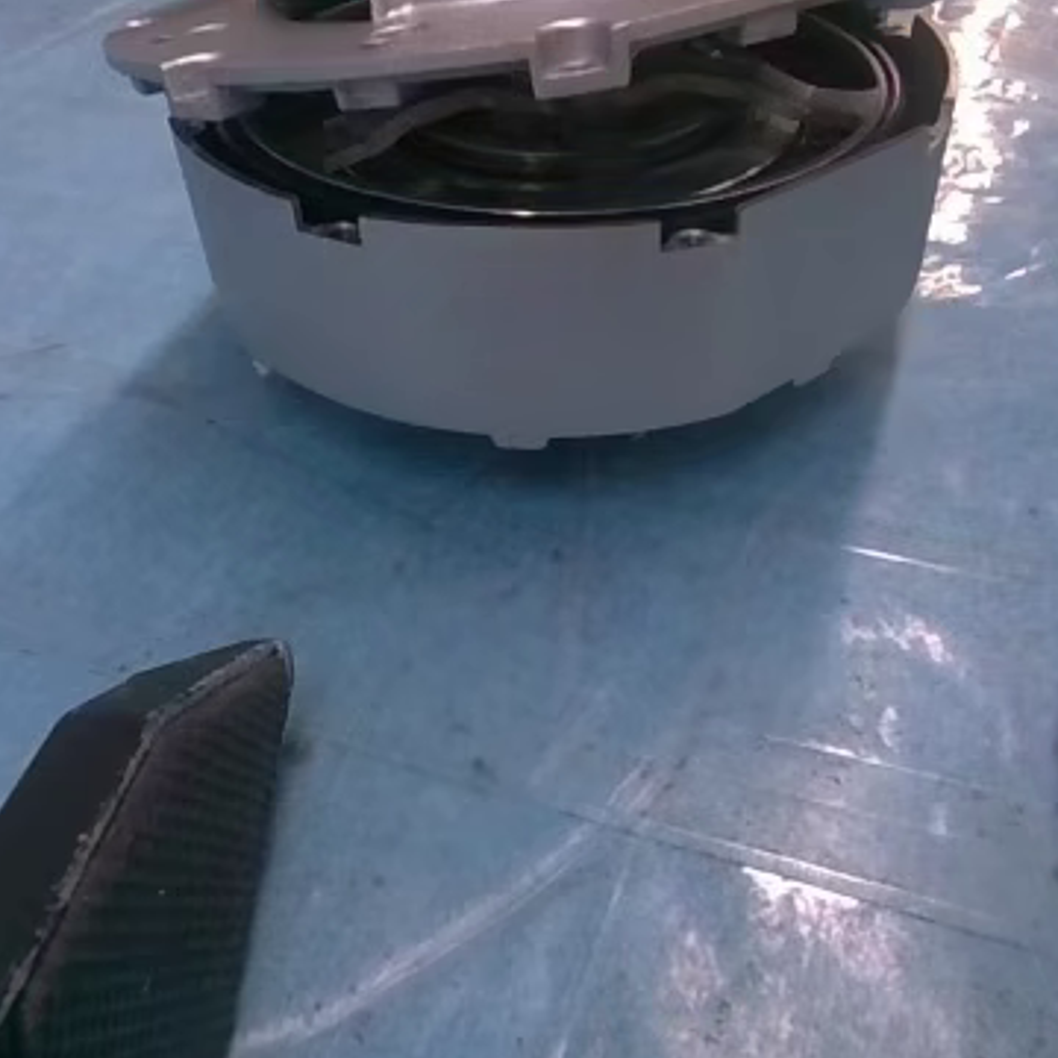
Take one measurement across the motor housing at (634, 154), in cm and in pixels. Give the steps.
Physical size ≈ 7.8 cm
Opposite edges: (177, 154), (941, 154)
Size in the image = 941 − 177 = 764 px
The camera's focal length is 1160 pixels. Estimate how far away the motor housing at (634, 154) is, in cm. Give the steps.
Distance from the camera = focal length × physical size ÷ size in the image = 1160 × 7.8 ÷ 764 = 11.8 cm
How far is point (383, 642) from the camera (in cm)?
11.9
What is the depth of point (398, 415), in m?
0.122
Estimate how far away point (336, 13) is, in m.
0.109
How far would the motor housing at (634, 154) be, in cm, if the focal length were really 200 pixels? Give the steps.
Distance from the camera = focal length × physical size ÷ size in the image = 200 × 7.8 ÷ 764 = 2.0 cm
